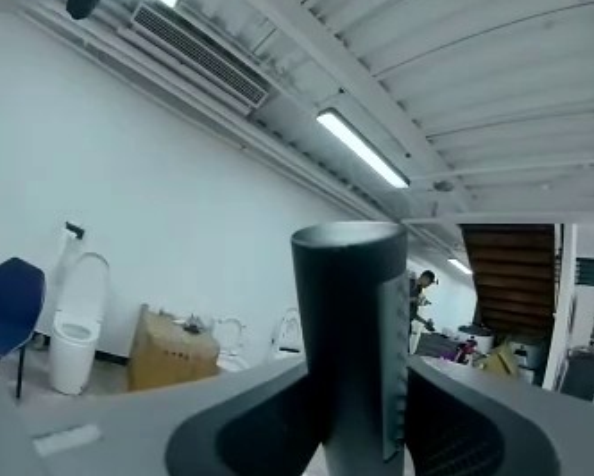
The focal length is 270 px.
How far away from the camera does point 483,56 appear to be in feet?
3.887

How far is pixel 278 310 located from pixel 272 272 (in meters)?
0.485

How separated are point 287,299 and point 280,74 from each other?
2538 mm

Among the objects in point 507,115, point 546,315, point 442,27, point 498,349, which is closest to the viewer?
point 442,27

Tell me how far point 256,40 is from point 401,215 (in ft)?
9.980

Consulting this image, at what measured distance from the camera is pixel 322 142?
3.002m

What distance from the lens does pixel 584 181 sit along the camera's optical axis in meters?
1.605

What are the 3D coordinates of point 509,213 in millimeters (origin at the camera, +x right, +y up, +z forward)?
(2334, 267, 2405)

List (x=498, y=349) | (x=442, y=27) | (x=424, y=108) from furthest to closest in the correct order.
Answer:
(x=498, y=349) → (x=424, y=108) → (x=442, y=27)

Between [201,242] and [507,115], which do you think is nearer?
[507,115]

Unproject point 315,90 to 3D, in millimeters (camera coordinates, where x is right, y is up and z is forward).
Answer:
(119, 1285, 2196)

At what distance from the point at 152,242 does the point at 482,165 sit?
3325 millimetres

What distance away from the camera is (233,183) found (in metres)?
3.037

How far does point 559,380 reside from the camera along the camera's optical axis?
1819 millimetres

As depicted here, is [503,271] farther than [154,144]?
Yes

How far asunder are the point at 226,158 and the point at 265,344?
7.312 feet

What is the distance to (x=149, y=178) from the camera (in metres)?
2.573

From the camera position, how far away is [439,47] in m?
1.295

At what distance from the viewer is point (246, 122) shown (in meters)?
2.566

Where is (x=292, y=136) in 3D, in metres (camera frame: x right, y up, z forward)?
(-0.082, 1.194, 3.140)

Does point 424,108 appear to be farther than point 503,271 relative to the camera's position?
No

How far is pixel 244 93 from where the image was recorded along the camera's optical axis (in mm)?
2250

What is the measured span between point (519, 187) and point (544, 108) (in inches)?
47.45
